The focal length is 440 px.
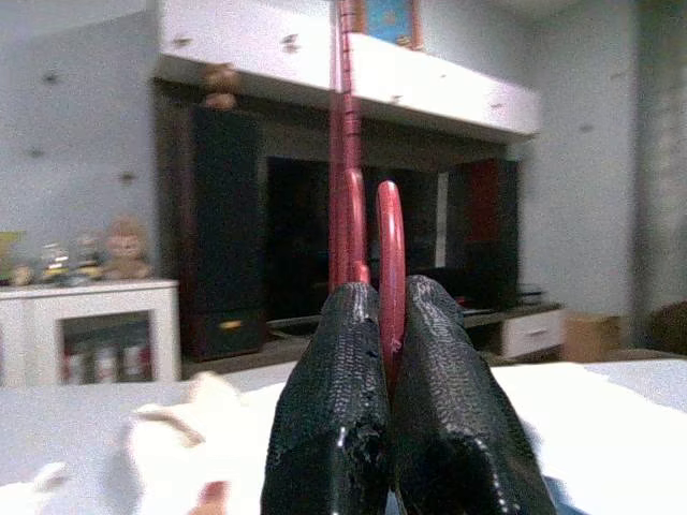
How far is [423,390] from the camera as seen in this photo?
6.4cm

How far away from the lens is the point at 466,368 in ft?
0.216

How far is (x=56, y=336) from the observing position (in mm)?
1176

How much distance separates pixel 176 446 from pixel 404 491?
591mm

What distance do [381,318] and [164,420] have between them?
0.649 meters

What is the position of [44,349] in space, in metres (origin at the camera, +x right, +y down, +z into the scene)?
(-0.812, 0.262, 1.162)

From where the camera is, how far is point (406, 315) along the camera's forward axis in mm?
84

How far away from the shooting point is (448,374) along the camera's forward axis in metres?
0.064

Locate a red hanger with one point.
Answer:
(346, 150)

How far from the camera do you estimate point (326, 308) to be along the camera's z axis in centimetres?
8.4

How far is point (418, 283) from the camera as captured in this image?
0.091m

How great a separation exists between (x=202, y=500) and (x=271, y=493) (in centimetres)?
43.7

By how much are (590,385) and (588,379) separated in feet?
0.139

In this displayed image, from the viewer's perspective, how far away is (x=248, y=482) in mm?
448

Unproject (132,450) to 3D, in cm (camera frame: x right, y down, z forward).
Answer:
(-27.2, 25.4, 55.2)
